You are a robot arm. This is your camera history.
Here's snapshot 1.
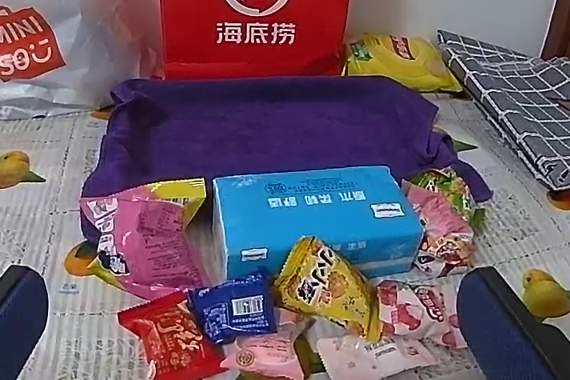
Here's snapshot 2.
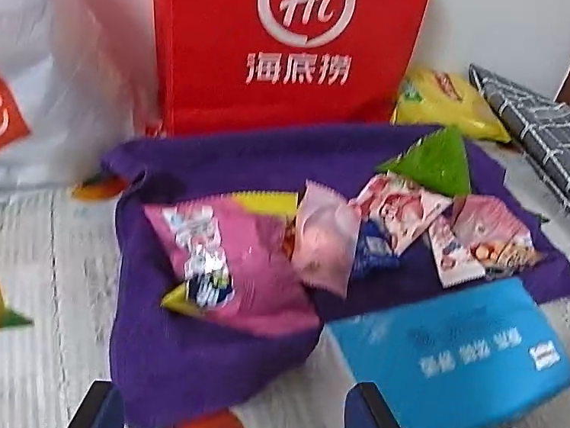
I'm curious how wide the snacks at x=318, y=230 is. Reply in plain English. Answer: Around 0.045 metres, I'd say.
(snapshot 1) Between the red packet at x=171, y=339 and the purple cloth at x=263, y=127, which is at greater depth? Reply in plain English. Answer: The purple cloth is deeper.
